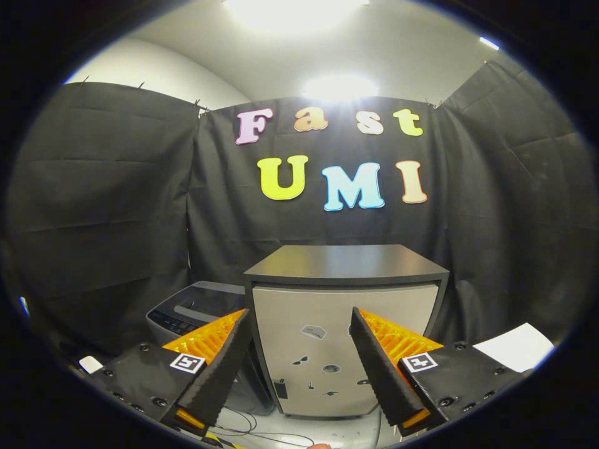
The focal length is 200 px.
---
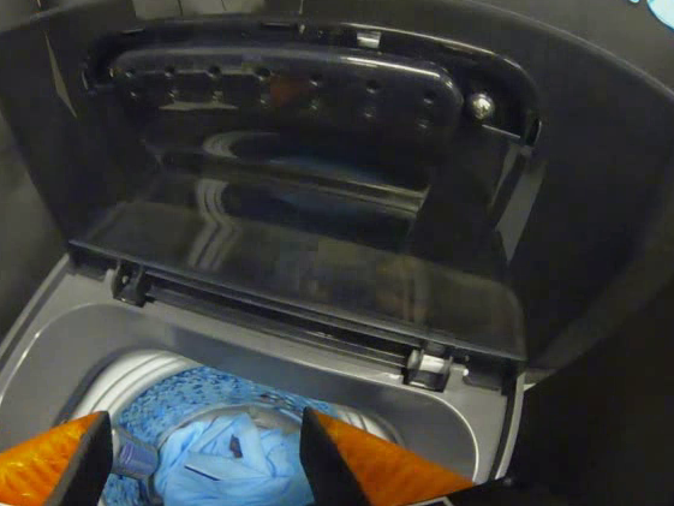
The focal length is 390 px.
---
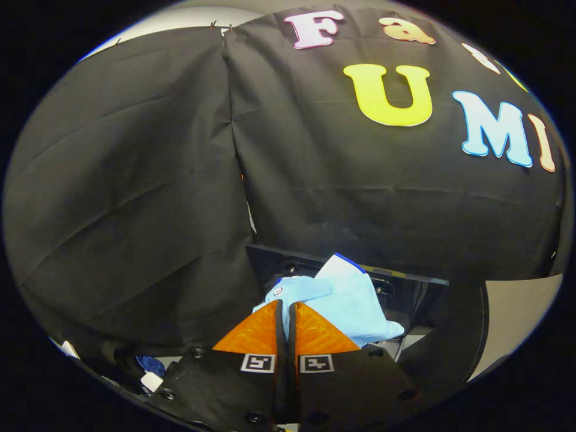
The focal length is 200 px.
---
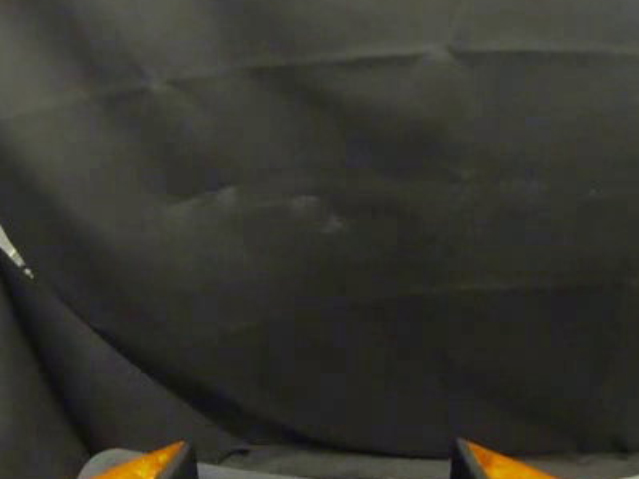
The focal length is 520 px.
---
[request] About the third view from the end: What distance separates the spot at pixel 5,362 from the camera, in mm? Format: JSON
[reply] {"estimate_mm": 205}
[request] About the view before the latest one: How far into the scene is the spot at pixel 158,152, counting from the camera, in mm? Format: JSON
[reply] {"estimate_mm": 527}
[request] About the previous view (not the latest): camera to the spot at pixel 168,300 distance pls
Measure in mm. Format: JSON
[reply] {"estimate_mm": 635}
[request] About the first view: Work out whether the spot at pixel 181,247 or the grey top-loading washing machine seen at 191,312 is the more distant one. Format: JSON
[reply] {"estimate": "spot at pixel 181,247"}
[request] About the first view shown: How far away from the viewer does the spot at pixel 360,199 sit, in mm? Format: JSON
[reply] {"estimate_mm": 1155}
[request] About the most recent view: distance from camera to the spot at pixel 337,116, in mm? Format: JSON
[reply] {"estimate_mm": 576}
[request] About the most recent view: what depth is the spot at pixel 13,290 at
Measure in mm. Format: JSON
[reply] {"estimate_mm": 600}
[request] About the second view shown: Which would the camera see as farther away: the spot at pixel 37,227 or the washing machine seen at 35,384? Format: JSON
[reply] {"estimate": "spot at pixel 37,227"}
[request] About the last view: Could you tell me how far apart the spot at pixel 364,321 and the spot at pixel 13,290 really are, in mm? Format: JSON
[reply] {"estimate_mm": 492}
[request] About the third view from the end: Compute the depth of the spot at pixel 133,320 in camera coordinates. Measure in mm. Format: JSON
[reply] {"estimate_mm": 285}
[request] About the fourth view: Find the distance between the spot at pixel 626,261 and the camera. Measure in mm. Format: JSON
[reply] {"estimate_mm": 646}
